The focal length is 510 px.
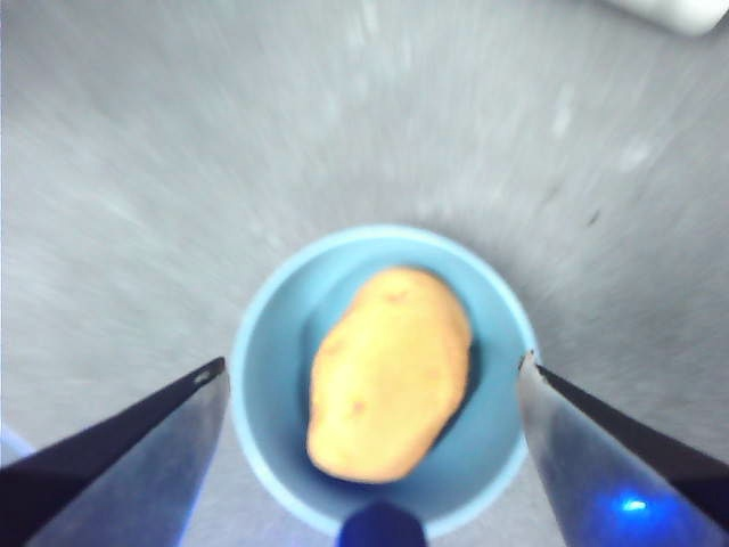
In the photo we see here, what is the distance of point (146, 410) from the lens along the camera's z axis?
9.8cm

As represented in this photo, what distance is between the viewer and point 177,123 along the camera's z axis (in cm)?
30.0

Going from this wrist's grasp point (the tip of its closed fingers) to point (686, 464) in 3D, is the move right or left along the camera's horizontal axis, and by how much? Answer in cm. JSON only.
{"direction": "right", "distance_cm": 5.1}

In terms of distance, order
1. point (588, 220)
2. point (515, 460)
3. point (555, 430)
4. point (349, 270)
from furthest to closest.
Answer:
1. point (588, 220)
2. point (349, 270)
3. point (515, 460)
4. point (555, 430)

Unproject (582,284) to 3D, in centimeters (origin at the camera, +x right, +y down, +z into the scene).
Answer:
(10.5, 0.6, 26.0)

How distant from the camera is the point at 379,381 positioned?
7.97 inches

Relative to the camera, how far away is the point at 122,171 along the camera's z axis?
0.295m

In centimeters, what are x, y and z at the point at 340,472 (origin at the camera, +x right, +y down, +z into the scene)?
(-1.4, 8.2, 21.0)

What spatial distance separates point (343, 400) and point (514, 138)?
0.560 ft

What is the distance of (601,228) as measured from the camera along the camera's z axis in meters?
0.266

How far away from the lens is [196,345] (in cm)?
27.0

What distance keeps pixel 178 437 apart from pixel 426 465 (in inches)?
6.48

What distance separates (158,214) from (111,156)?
4.8 centimetres

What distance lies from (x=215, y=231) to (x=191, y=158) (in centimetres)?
4.7

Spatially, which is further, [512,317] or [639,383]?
[639,383]

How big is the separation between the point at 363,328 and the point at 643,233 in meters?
0.157

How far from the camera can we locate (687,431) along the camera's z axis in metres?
0.241

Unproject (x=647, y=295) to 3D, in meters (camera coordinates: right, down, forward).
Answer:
(0.136, 0.012, 0.256)

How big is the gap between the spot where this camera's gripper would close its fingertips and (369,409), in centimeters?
7.5

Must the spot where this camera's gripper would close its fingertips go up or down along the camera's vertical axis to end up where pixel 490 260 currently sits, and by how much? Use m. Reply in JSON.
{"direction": "up", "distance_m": 0.032}

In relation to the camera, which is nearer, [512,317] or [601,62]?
[512,317]

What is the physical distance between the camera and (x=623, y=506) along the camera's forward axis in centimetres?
8.5

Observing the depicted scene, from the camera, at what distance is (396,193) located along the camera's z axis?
0.919 ft

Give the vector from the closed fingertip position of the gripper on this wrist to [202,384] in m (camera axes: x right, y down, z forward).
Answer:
(-0.037, -0.002, -0.023)

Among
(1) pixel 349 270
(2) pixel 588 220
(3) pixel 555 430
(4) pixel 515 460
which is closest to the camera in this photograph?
(3) pixel 555 430

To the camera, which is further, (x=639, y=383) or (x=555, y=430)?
(x=639, y=383)

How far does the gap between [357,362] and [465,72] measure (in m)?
0.183
